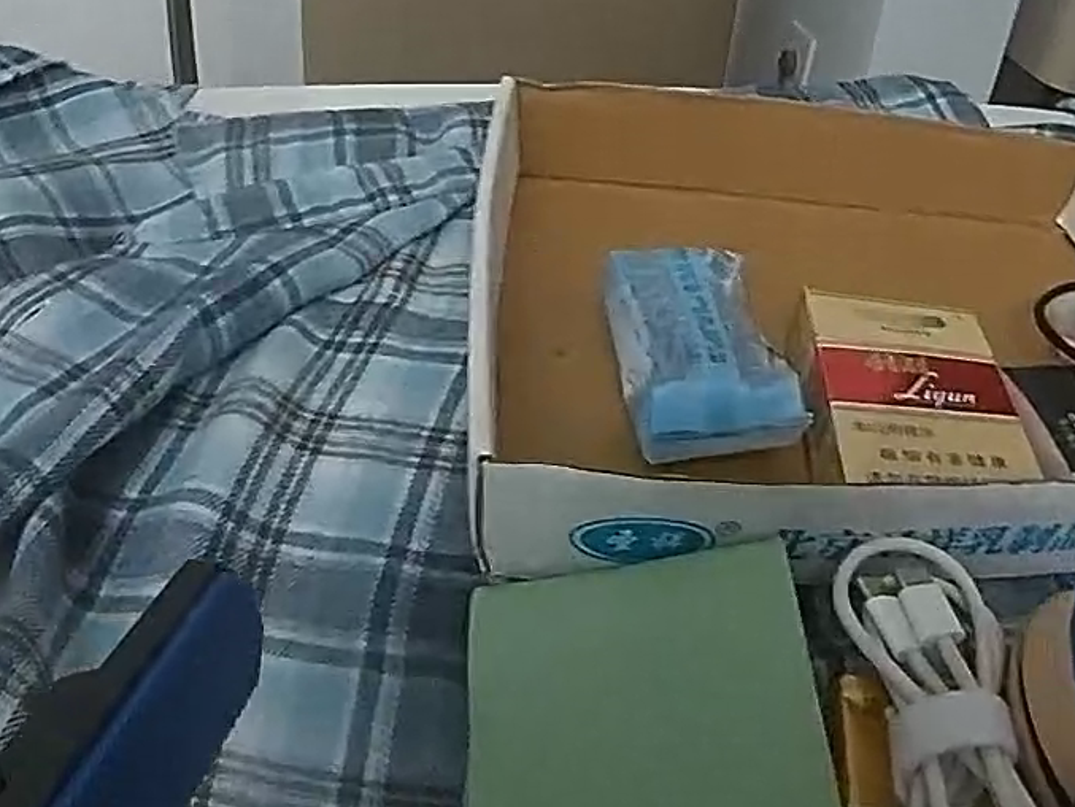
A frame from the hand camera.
To place the cardboard box at 824,197 at the blue plaid cloth at 65,334, the robot would have to move it horizontally to the left in the image.
Which way the blue plaid cloth at 65,334 moves to reach the blue packet, left or right in the image: right.
The vertical direction in the picture that takes the blue packet to the cardboard box at 824,197 is up.
Considering only the image's vertical axis, the way the blue plaid cloth at 65,334 lies from the cardboard box at 824,197 is down.
Pushing the blue plaid cloth at 65,334 to the cardboard box at 824,197 moves it, in depth from the camera, farther
